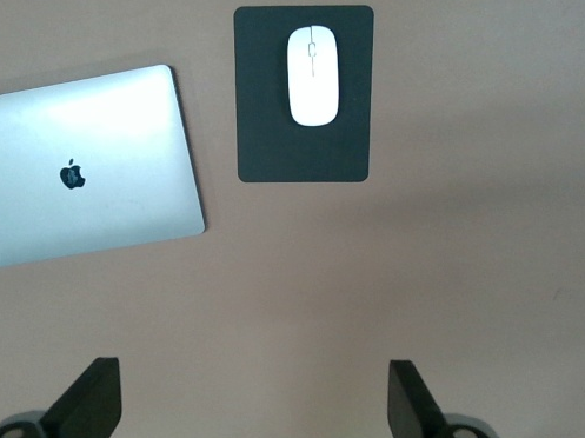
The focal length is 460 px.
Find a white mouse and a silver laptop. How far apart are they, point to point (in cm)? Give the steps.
White mouse: at (311, 46), depth ≈ 52.2 cm
Silver laptop: at (71, 167), depth ≈ 57.3 cm
Gap across the image ≈ 32.8 cm
Depth gap = 57.3 - 52.2 = 5.1 cm
Total distance = √(gap across the image² + depth gap²) = √(32.8² + 5.1²) = 33.2 cm
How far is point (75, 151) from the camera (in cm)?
56.8
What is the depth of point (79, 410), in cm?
12.0
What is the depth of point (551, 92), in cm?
55.5
